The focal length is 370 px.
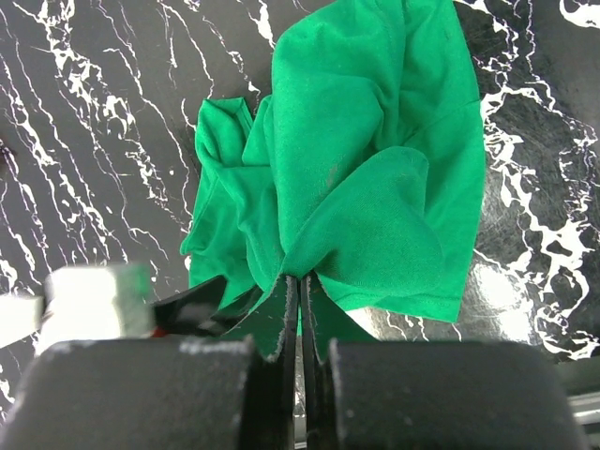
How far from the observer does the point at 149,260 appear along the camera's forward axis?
413 mm

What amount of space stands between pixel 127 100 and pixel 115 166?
2.86 inches

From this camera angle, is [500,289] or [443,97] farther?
[500,289]

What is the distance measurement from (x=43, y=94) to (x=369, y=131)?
402 mm

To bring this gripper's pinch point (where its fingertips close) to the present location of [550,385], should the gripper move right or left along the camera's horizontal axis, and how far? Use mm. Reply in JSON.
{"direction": "right", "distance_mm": 23}

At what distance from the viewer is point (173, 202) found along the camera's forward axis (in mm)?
386

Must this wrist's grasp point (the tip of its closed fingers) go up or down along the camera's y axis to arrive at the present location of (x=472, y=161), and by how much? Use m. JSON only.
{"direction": "up", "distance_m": 0.069}

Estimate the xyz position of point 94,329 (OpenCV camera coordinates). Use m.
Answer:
(-0.100, 0.048, 0.173)

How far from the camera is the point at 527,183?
10.70 inches

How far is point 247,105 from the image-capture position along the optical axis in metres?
0.336

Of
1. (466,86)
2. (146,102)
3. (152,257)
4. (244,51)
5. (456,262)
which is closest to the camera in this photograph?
(466,86)

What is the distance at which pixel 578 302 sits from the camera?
10.85 inches

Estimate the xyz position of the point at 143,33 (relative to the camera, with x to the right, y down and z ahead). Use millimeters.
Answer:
(-158, -194, 359)

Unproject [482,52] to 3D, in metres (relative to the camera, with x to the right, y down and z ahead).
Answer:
(0.131, -0.129, 0.266)

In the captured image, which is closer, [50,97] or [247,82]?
[247,82]

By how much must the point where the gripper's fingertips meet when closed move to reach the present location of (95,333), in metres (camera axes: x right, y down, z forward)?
(-0.097, 0.030, 0.023)

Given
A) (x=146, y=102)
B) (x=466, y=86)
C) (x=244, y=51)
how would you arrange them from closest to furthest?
1. (x=466, y=86)
2. (x=244, y=51)
3. (x=146, y=102)

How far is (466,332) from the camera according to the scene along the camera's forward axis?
30.9 centimetres

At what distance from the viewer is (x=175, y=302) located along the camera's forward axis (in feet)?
0.938

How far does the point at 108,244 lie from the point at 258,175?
225mm

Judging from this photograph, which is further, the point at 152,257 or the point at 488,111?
the point at 152,257

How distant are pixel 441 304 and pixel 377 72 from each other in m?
0.189

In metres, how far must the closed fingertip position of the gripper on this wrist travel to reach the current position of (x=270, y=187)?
0.188

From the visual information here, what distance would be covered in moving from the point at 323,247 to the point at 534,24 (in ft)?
0.780

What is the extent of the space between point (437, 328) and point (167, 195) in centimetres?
29.5

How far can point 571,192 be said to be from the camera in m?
0.264

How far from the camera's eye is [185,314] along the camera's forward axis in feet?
0.961
